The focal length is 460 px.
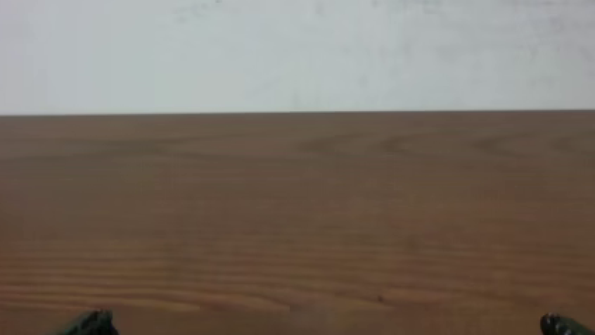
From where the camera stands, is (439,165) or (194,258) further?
(439,165)

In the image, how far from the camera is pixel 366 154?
1.664ft

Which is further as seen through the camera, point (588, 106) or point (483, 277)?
point (588, 106)

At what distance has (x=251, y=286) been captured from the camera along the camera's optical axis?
1.112ft

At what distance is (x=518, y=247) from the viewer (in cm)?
35.8

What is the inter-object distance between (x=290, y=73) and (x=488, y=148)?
261 mm

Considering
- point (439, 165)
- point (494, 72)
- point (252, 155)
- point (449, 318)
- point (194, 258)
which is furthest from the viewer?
point (494, 72)

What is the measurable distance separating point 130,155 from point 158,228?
15.4cm

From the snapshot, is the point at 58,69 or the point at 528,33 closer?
the point at 528,33

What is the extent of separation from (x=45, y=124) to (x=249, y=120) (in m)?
0.261

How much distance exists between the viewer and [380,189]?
44.3cm

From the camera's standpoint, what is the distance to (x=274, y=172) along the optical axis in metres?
0.482

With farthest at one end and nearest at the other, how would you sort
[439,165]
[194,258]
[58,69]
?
[58,69], [439,165], [194,258]

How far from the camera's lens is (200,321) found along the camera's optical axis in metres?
0.312

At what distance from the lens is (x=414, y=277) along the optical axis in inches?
13.21

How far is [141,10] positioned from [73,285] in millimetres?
354

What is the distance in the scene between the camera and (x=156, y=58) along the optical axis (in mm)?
597

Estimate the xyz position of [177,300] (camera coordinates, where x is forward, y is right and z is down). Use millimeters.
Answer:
(331, -84, 95)

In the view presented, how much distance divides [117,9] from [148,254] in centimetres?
33.9

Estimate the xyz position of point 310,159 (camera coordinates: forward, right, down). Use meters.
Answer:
(0.500, 0.015, -0.008)

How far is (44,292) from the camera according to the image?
0.347 m

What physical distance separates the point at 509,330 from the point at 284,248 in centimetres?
17.8

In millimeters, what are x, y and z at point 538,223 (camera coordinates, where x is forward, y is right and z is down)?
(383, 212, 49)
